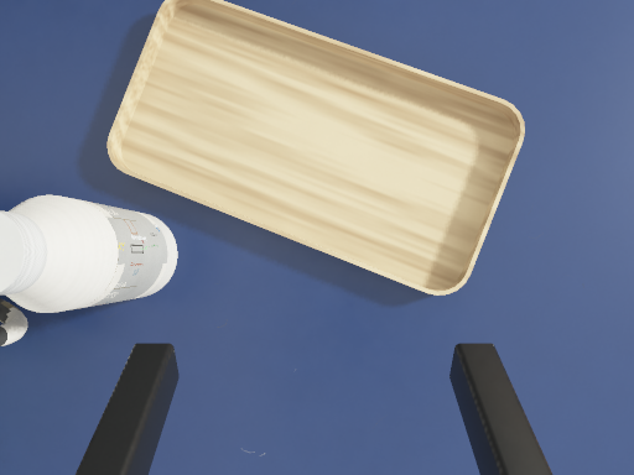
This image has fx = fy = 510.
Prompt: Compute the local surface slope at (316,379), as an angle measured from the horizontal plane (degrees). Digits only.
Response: 0

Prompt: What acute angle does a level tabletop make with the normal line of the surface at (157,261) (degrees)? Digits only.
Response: 0

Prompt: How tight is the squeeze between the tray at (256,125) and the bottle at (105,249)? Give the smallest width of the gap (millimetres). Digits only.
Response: 17

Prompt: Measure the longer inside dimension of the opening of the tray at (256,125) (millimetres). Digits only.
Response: 204

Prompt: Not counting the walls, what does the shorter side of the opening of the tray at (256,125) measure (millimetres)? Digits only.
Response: 103

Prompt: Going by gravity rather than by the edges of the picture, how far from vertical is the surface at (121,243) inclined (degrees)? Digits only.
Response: 0

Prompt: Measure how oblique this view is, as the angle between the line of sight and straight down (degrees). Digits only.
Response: 6

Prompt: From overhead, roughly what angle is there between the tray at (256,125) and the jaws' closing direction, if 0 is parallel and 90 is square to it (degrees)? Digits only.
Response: 22

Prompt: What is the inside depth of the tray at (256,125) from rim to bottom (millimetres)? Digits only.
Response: 12

